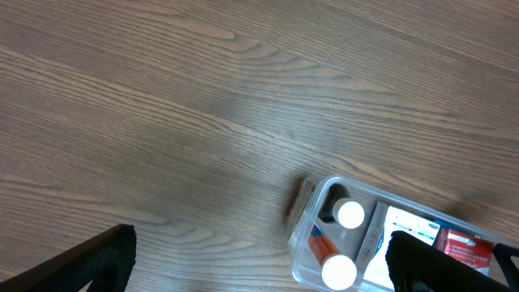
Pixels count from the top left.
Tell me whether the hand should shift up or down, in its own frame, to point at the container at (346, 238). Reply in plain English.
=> It's down in the gripper's frame.
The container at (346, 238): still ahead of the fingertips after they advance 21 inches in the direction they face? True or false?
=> false
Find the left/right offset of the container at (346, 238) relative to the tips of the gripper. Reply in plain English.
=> Looks like 5.2 inches to the right.
